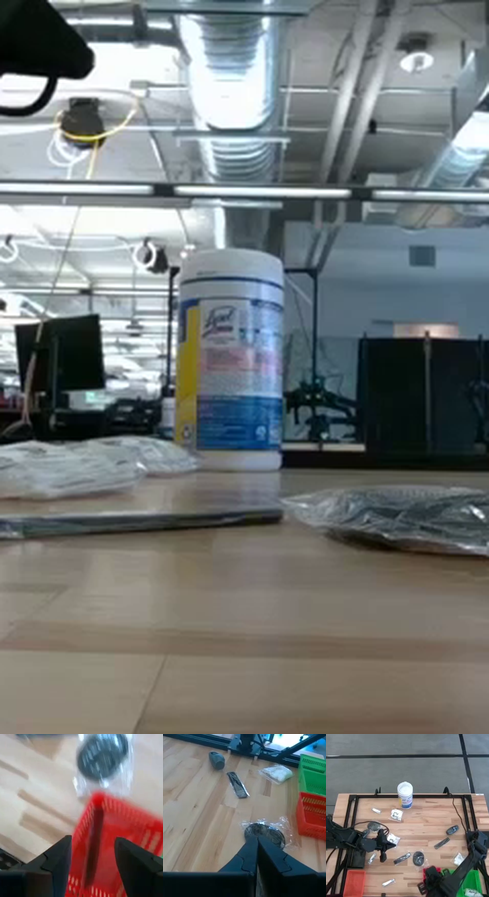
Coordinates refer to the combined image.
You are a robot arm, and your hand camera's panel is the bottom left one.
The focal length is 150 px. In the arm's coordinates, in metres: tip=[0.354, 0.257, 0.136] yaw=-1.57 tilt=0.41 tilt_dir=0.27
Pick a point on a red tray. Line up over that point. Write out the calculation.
Red tray: at (134, 833)
Where the gripper would land: (95, 829)
Gap right in the image: about 0.066 m
Gap up in the image: about -0.006 m
Image right, in the arm's axes = (cos(yaw), sin(yaw)) = (cos(-1.57), sin(-1.57)) = (0.001, -1.000)
Image up, in the arm's axes = (-sin(yaw), cos(yaw)) = (1.000, 0.001)
Move = gap right * image right + gap up * image up = 0.066 * (0.001, -1.000) + (-0.006) * (1.000, 0.001) = (-0.006, -0.066) m
New position = tip + move = (0.354, 0.257) + (-0.006, -0.066) = (0.348, 0.191) m
Distance to move = sqrt((-0.006)^2 + (-0.066)^2) = 0.066 m
Lined up to begin with (within 0.02 m)? 0.066 >= 0.02, so no
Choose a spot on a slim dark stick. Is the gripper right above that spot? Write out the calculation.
Slim dark stick: at (95, 841)
Where the gripper would land: (95, 829)
Gap right in the image: about 0.002 m
Gap up in the image: about -0.019 m
Image right, in the arm's axes = (cos(yaw), sin(yaw)) = (cos(-1.57), sin(-1.57)) = (0.001, -1.000)
Image up, in the arm's axes = (-sin(yaw), cos(yaw)) = (1.000, 0.001)
Move = gap right * image right + gap up * image up = 0.002 * (0.001, -1.000) + (-0.019) * (1.000, 0.001) = (-0.019, -0.002) m
New position = tip + move = (0.354, 0.257) + (-0.019, -0.002) = (0.335, 0.255) m
Distance to move = sqrt((-0.019)^2 + (-0.002)^2) = 0.019 m
Lined up (within 0.02 m)? 0.019 < 0.02, so yes
